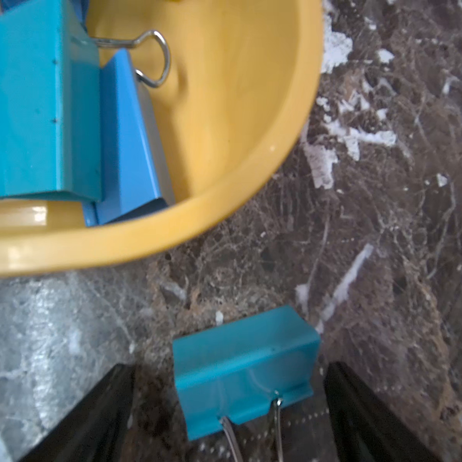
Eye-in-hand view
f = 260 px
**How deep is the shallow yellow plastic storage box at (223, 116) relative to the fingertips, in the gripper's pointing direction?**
5.8 centimeters

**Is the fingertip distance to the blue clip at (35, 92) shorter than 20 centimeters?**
yes

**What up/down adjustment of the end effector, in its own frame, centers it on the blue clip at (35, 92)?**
up by 8.8 centimeters

